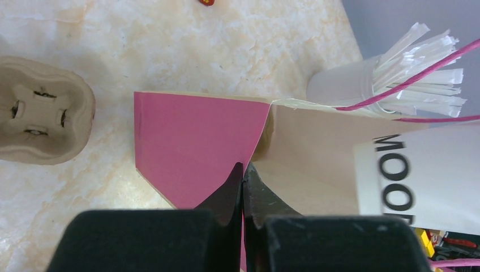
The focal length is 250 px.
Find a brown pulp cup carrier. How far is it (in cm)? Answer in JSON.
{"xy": [47, 98], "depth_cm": 28.5}
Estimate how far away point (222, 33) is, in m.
0.43
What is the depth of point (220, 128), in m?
0.16
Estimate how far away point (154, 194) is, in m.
0.38
